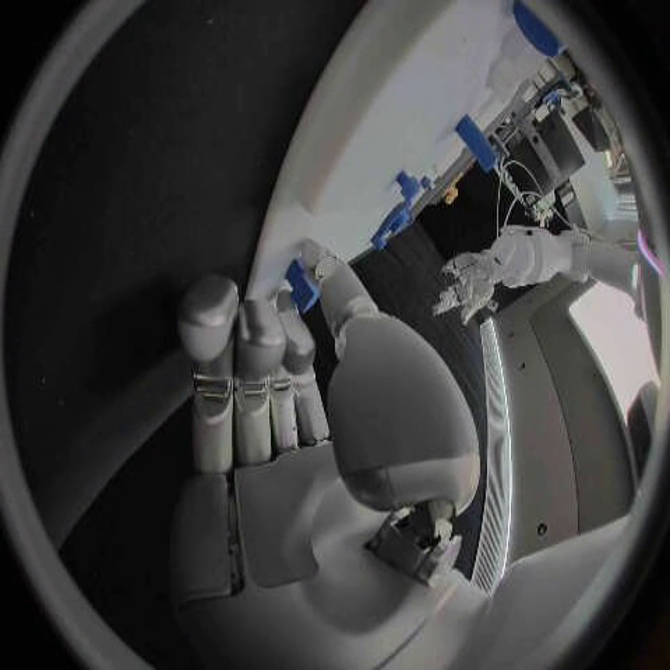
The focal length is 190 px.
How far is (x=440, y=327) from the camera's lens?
1.497 meters

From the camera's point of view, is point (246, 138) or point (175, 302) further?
point (175, 302)

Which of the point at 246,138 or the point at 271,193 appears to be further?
the point at 271,193

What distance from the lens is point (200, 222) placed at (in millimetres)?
52

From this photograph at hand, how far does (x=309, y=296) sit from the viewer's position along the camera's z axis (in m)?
0.121

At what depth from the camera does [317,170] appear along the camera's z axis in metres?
0.057

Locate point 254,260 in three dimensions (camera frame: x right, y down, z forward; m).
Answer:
(-0.041, -0.033, 0.096)

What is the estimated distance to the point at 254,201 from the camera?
0.216 ft

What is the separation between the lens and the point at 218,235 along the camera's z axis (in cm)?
6.3

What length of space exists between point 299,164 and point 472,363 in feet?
7.497

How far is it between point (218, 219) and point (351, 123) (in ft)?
0.173

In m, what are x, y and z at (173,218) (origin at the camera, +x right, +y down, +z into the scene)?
(-0.047, -0.028, 0.041)

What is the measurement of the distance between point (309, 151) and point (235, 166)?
25mm

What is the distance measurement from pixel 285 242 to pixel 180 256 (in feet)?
0.185

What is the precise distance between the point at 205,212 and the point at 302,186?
0.119 feet

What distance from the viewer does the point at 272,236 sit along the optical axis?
0.283 ft

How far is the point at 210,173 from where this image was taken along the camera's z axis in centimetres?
4.1

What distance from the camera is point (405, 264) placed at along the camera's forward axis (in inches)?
60.30

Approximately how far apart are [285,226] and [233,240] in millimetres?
26

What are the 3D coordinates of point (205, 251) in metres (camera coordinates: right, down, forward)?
(-0.050, -0.027, 0.064)

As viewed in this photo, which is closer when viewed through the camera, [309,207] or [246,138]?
[246,138]
